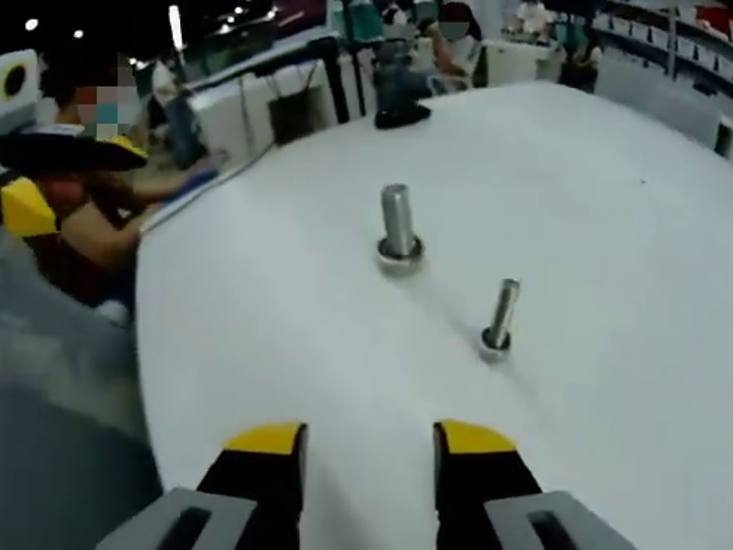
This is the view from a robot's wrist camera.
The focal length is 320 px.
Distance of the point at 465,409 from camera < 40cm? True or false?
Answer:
True
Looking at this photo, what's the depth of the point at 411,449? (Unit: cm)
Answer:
14.7cm
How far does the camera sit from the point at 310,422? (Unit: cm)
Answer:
16.6cm
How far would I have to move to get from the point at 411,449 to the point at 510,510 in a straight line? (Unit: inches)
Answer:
4.2in
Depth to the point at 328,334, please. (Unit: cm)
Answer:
21.1cm
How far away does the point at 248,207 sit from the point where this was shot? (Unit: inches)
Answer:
14.6in
